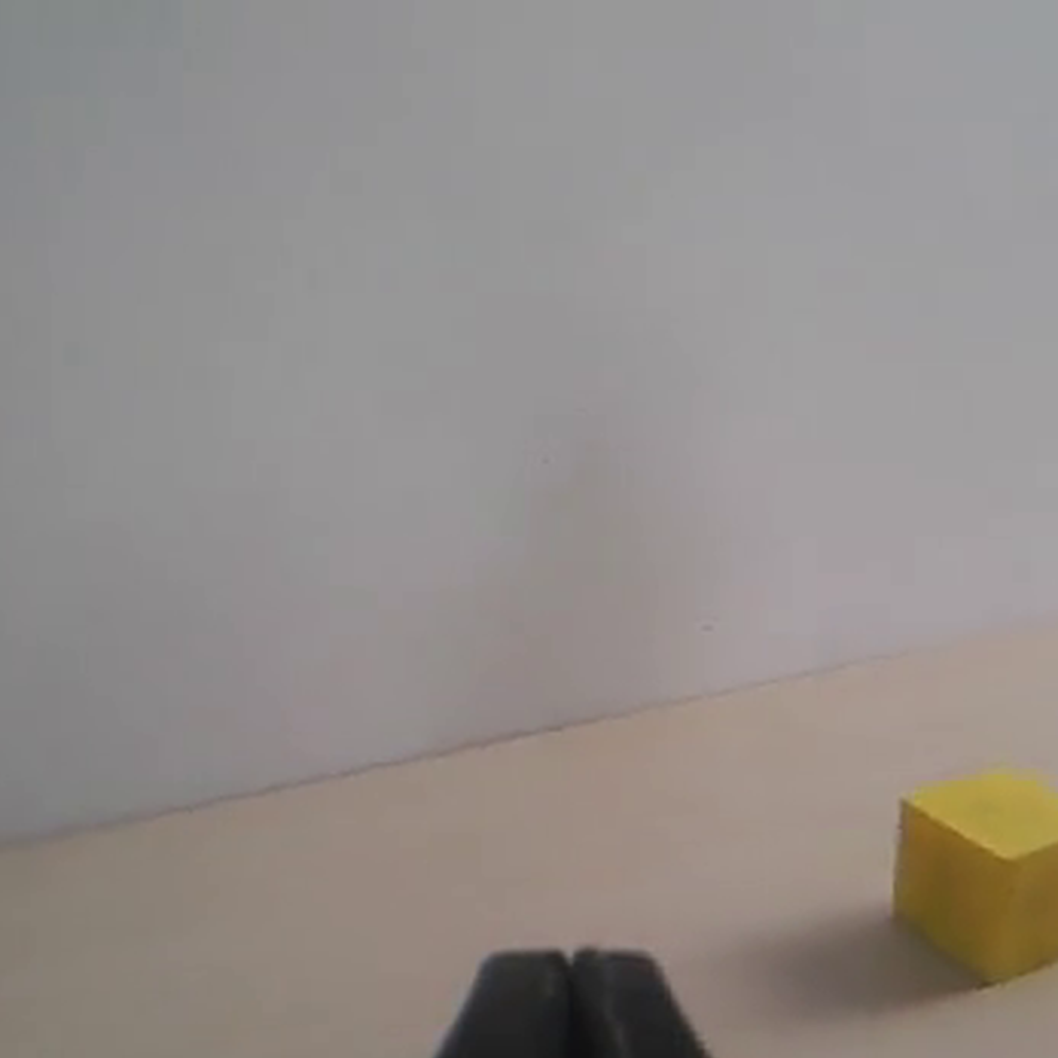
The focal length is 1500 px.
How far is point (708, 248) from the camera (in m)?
0.76
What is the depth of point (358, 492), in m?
0.73
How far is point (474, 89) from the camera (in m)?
0.68
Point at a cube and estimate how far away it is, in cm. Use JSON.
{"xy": [1004, 879], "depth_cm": 60.2}
